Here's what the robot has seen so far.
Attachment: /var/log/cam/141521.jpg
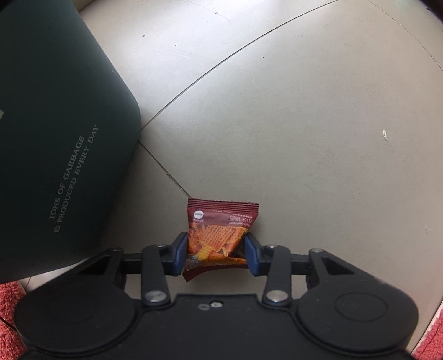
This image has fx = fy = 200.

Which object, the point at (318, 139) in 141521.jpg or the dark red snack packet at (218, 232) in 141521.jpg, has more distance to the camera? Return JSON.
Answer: {"estimate": "point at (318, 139) in 141521.jpg"}
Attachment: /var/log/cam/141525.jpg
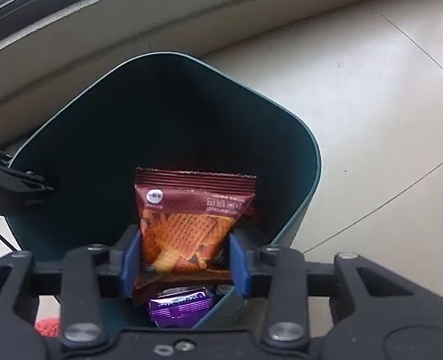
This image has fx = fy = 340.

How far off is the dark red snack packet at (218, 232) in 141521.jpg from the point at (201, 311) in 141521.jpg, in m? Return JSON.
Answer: {"estimate_m": 0.071}
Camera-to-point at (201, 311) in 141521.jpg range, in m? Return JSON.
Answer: {"estimate_m": 0.053}
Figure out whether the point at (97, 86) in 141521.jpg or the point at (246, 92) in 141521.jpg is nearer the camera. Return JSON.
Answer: {"estimate": "point at (97, 86) in 141521.jpg"}
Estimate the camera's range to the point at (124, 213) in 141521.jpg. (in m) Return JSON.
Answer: {"estimate_m": 0.183}
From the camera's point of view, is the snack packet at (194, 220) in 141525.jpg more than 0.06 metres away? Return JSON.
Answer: {"estimate": true}
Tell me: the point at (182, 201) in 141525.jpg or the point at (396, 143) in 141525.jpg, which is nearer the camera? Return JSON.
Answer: {"estimate": "point at (182, 201) in 141525.jpg"}
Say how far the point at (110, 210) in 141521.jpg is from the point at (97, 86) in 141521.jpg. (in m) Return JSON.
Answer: {"estimate_m": 0.123}
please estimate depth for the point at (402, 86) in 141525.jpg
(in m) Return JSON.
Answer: {"estimate_m": 0.600}
